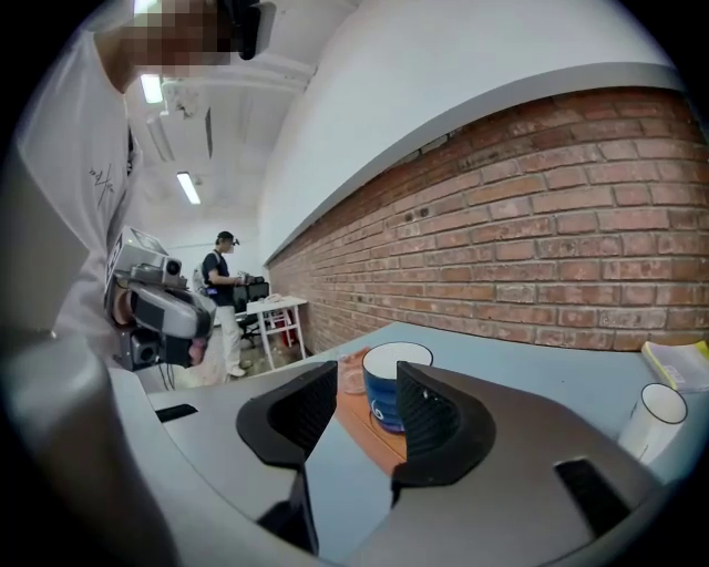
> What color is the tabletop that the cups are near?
The tabletop is light blue.
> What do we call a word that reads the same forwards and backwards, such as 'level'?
A word that reads the same in both directions is called a palindrome.
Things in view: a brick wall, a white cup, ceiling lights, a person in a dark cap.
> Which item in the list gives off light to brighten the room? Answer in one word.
Lights
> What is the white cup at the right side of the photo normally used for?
Holding drinks
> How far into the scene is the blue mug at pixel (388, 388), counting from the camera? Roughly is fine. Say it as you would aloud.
Fourteen centimetres.
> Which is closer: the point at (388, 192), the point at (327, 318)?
The point at (388, 192).
